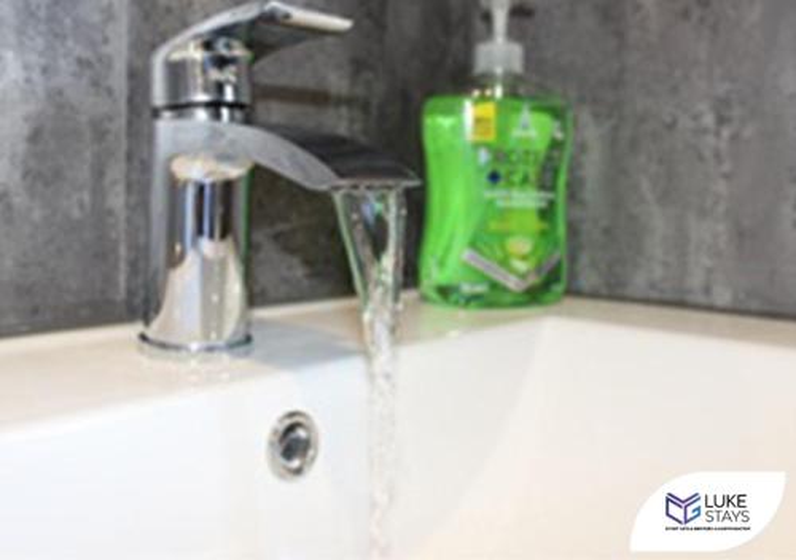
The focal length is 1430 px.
Let's figure out how wide the chrome drain cover is. A rough figure will do. 3 centimeters
What's the overall length of the faucet base? A rough figure will do. 5 centimeters
